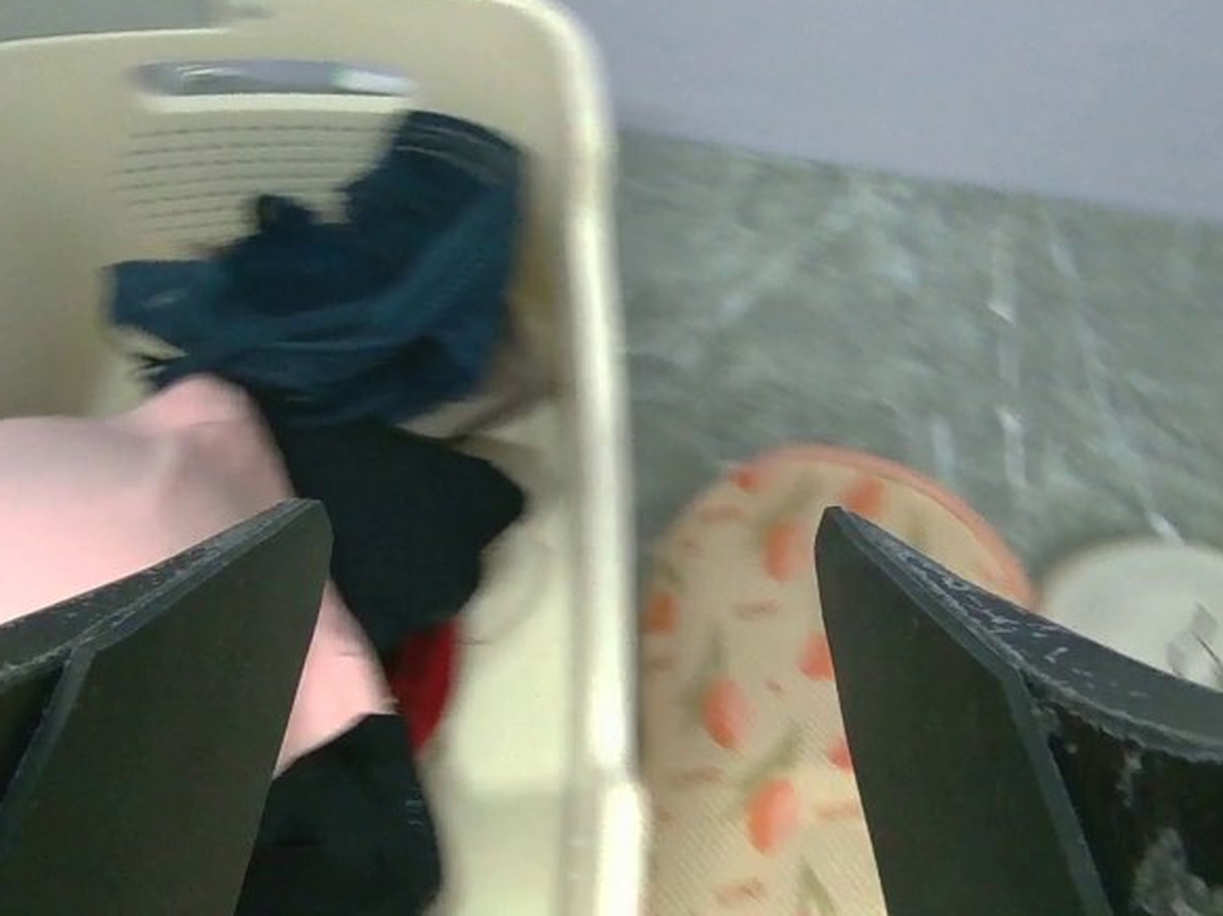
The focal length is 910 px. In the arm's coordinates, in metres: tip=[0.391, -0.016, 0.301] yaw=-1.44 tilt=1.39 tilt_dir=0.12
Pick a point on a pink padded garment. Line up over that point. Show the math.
Pink padded garment: at (34, 517)
Where the gripper would land: (558, 764)
Gap right in the picture ≈ -0.160 m
Gap up in the picture ≈ 0.045 m
Picture right, in the arm's axes = (cos(yaw), sin(yaw)) = (cos(-1.44), sin(-1.44)) = (0.130, -0.991)
Picture up, in the arm's axes = (-sin(yaw), cos(yaw)) = (0.991, 0.130)
Move = gap right × picture right + gap up × picture up = -0.160 × (0.130, -0.991) + 0.045 × (0.991, 0.130) = (0.024, 0.164) m
New position = tip + move = (0.391, -0.016) + (0.024, 0.164) = (0.415, 0.148) m
Length of the move = √(0.024² + 0.164²) = 0.166 m
Lined up before moving (within 0.02 m)? 0.166 ≥ 0.02, so no
